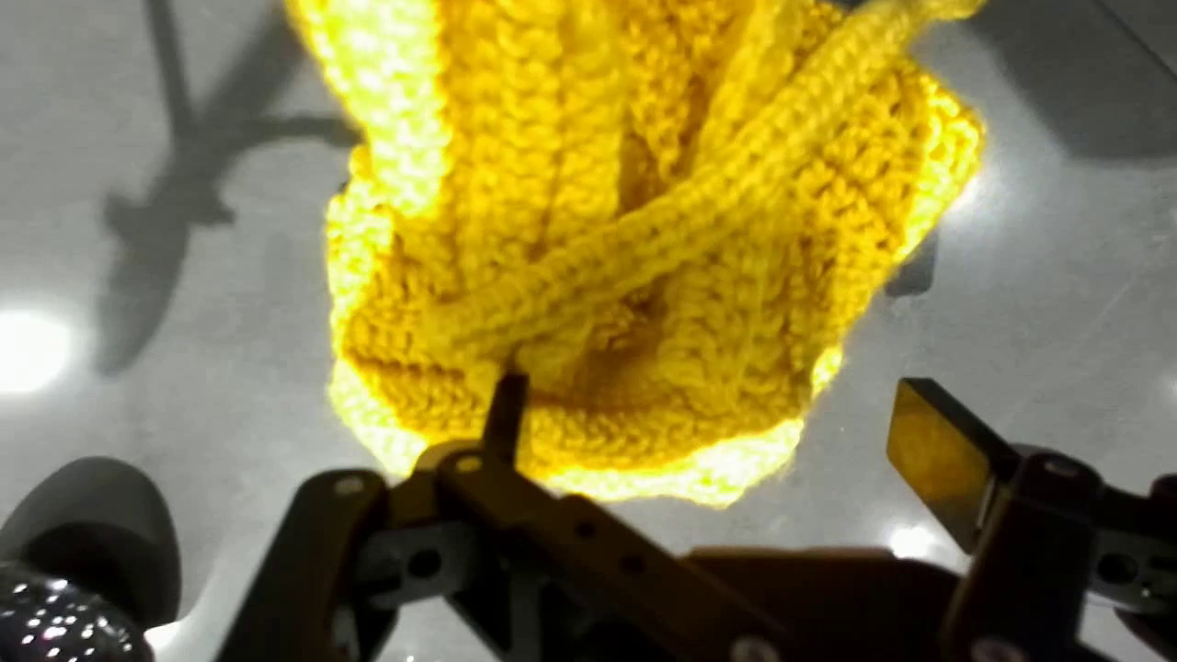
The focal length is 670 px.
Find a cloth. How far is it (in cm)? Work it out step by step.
Position in the image: (570, 239)
Opposite edges: (325, 254), (911, 254)
Size in pixels = 911 − 325 = 586 px
Real size ≈ 13.3 cm
Depth = focal length × real size ÷ size in pixels = 670 × 13.3 ÷ 586 = 15.2 cm
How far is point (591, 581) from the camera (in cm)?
8.2
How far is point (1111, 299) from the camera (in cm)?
22.9
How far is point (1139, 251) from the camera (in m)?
0.225
